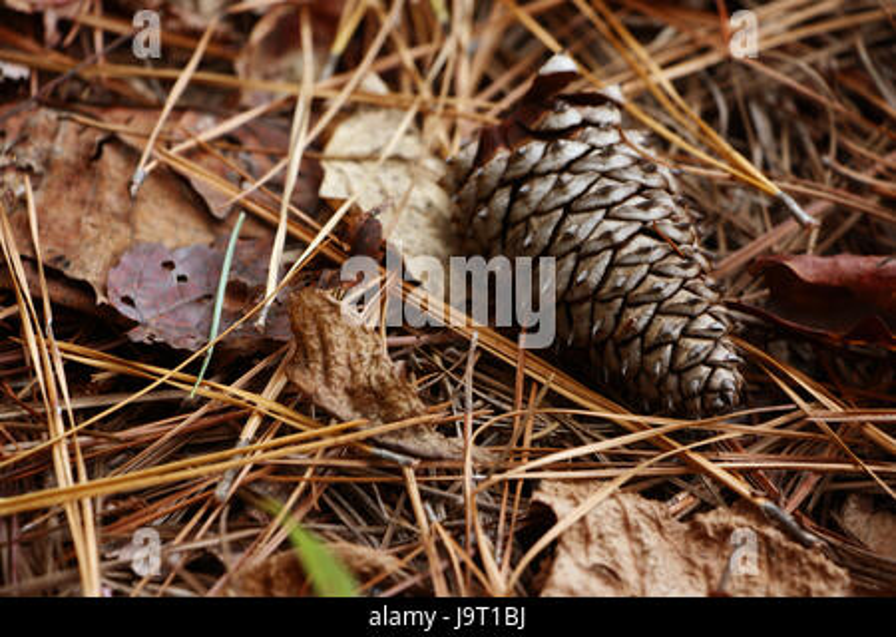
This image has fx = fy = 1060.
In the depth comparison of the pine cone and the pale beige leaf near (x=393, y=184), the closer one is the pine cone.
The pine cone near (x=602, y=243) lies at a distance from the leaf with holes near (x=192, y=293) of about 0.094 m.
